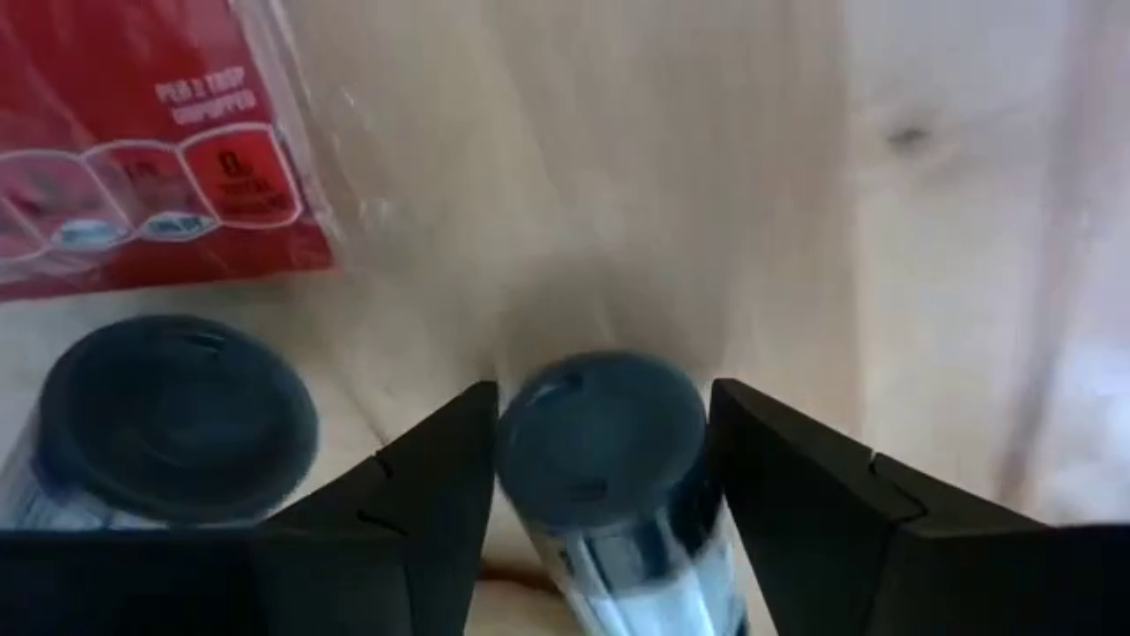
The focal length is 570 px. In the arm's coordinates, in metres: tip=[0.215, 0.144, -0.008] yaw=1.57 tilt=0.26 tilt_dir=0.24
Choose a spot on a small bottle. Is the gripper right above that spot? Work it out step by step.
Small bottle: pixel (601, 440)
Going straight down, the gripper lands at: (617, 409)
Offset right in the image: about -0.006 m
Offset up in the image: about 0.009 m, ignoring height (the point only appears below the landing spot because of the viewpoint)
Image right, in the arm's axes = (cos(yaw), sin(yaw)) = (cos(1.57), sin(1.57)) = (0.001, 1.000)
Image up, in the arm's axes = (-sin(yaw), cos(yaw)) = (-1.000, 0.001)
Move = offset right * image right + offset up * image up = -0.006 * (0.001, 1.000) + 0.009 * (-1.000, 0.001) = (-0.009, -0.006) m
Target = tip + move = (0.215, 0.144) + (-0.009, -0.006) = (0.206, 0.138) m
Distance to move = sqrt((-0.009)^2 + (-0.006)^2) = 0.011 m
Lined up (within 0.02 m)? 0.011 < 0.02, so yes
